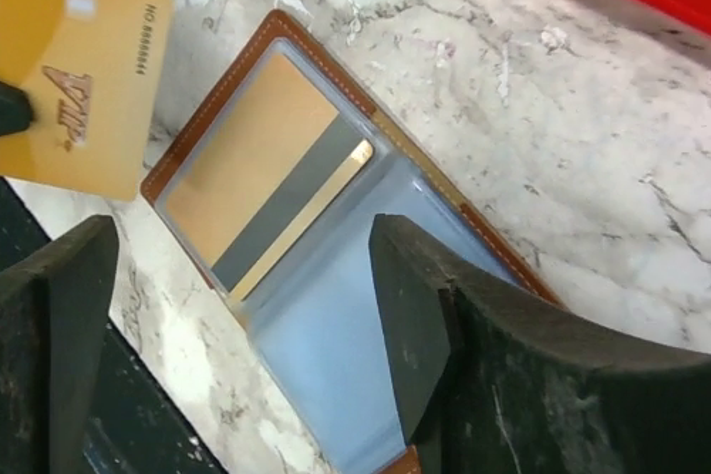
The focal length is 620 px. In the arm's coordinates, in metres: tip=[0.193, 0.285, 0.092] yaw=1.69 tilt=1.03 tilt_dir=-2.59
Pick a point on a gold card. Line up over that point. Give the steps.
Gold card: at (77, 76)
Spot straight below the gripper: (378, 205)
Error right in the image ≈ -0.076 m
Error up in the image ≈ 0.043 m
Image right, in the arm's axes = (cos(yaw), sin(yaw)) = (cos(1.69), sin(1.69)) = (-0.119, 0.993)
Image up, in the arm's axes = (-sin(yaw), cos(yaw)) = (-0.993, -0.119)
Move = error right × image right + error up × image up = -0.076 × (-0.119, 0.993) + 0.043 × (-0.993, -0.119) = (-0.034, -0.081) m
Goal = tip + move = (0.193, 0.285) + (-0.034, -0.081) = (0.159, 0.204) m
Length of the move = √((-0.034)² + (-0.081)²) = 0.088 m
Lined up before the move (within 0.02 m)? 0.088 ≥ 0.02, so no
